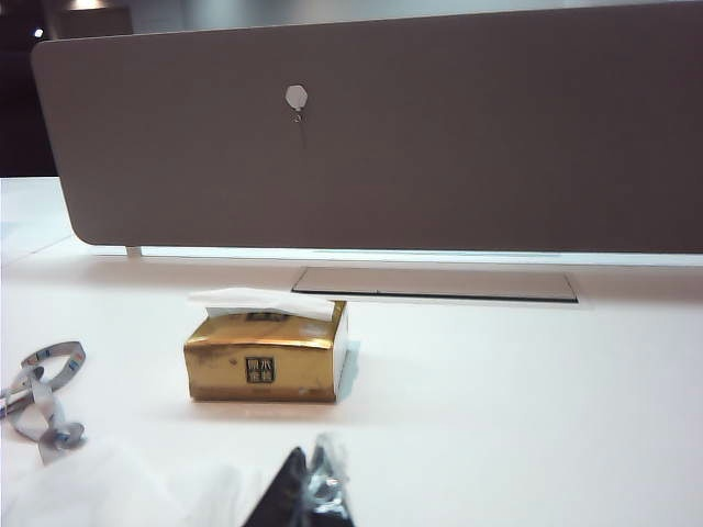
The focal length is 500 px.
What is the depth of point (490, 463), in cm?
37.4
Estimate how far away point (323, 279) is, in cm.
73.2
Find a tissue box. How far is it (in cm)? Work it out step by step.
Position in the image: (245, 356)
Opposite edges: (265, 312), (265, 400)
Apparent size = 400 - 312 = 88 px
Physical size ≈ 7.9 cm
Depth = focal length * physical size / apparent size = 500 * 7.9 / 88 = 44.9 cm
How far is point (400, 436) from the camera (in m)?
0.41
